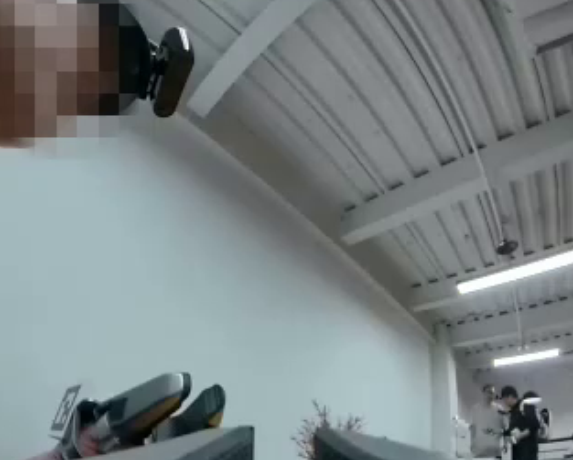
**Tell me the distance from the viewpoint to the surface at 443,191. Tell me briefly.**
About 6.7 ft from the camera.

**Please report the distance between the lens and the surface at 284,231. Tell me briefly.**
Approximately 7.4 ft.

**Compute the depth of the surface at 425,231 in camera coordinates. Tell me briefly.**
Estimated at 9.3 ft.

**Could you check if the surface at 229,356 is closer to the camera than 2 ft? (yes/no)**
no

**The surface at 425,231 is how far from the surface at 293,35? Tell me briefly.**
About 7.3 ft.

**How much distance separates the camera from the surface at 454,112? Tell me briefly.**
Close to 6.1 ft.

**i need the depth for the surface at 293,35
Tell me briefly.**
Approximately 5.5 ft.

